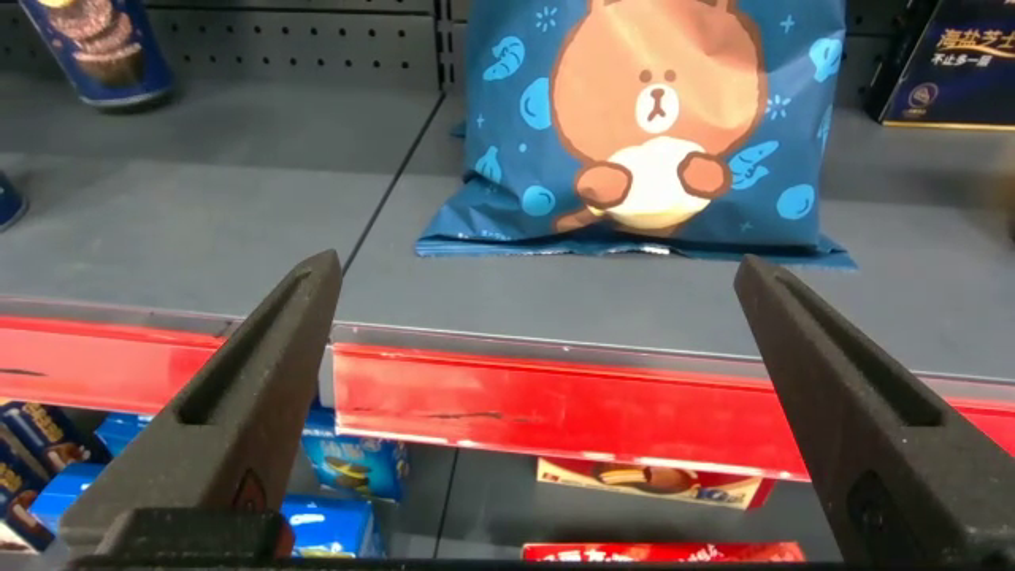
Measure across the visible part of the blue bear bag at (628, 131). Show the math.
Physical size ≈ 15.4 cm
Endpoints: (467, 131), (828, 131)
Size in the image = 828 - 467 = 361 px
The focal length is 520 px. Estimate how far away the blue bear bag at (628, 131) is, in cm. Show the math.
Distance = focal length × physical size / size in the image = 520 × 15.4 / 361 = 22.2 cm
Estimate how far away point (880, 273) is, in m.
0.239
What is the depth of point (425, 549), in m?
0.536
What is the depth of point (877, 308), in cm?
22.1
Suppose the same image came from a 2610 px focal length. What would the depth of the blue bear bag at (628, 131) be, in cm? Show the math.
Distance = focal length × physical size / size in the image = 2610 × 15.4 / 361 = 111.3 cm
